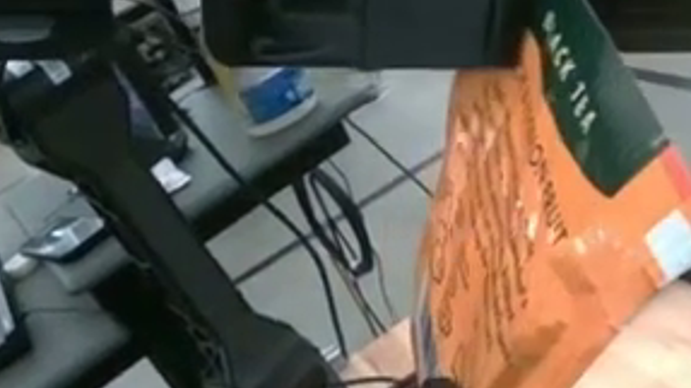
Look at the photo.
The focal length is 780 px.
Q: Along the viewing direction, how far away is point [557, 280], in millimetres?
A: Depth: 83 millimetres.
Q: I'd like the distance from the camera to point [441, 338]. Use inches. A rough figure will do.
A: 5 inches or so.
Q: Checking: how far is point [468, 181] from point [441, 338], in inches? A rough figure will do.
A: Roughly 1 inch in a straight line.
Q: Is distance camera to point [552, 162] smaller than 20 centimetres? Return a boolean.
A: True
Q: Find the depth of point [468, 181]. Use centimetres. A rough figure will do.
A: The camera is 11 centimetres from point [468, 181].
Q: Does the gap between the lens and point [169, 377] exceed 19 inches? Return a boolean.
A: True
